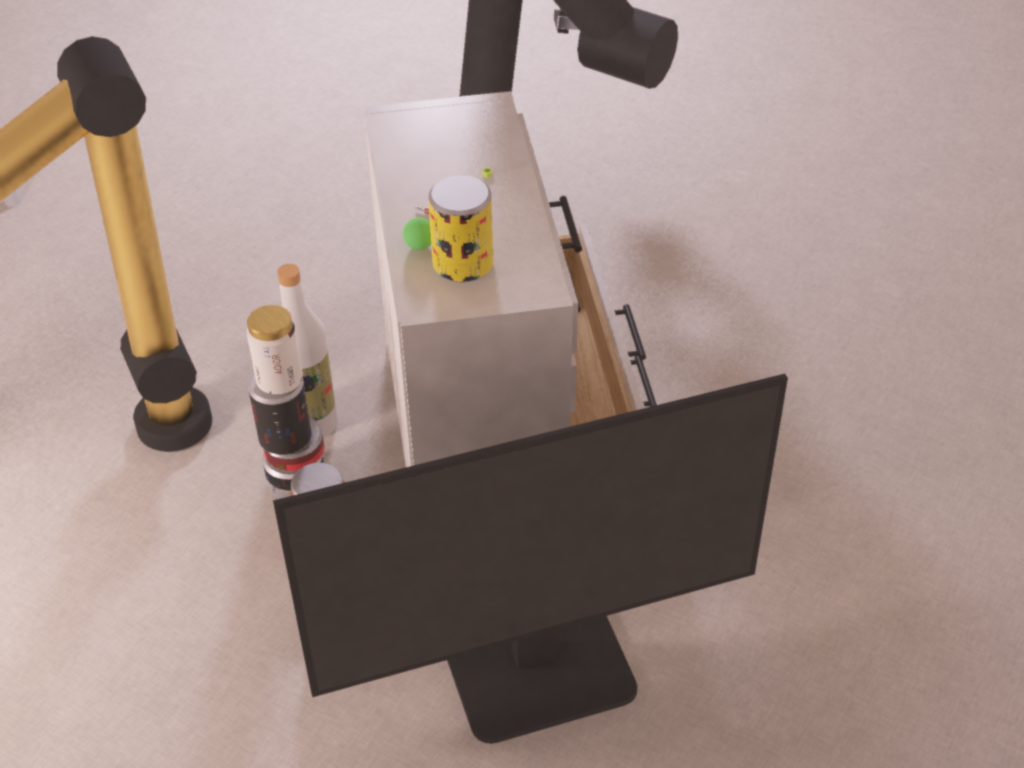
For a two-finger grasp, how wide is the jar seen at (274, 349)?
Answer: About 0.2 feet.
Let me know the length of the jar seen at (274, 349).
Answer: About 0.4 feet.
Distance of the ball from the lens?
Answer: About 5.9 feet.
